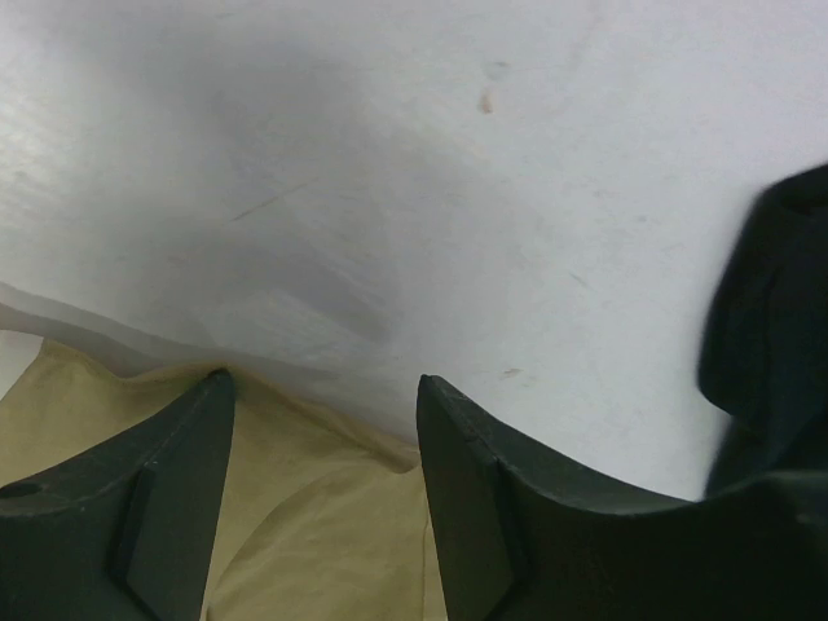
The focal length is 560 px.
Would rotating the camera to the right push the black garment seen at (793,356) further from the centre of view?
no
Suppose a camera move to centre the black garment seen at (793,356) is too large. Which side of centre will the black garment seen at (793,356) end up on, left or right?
left
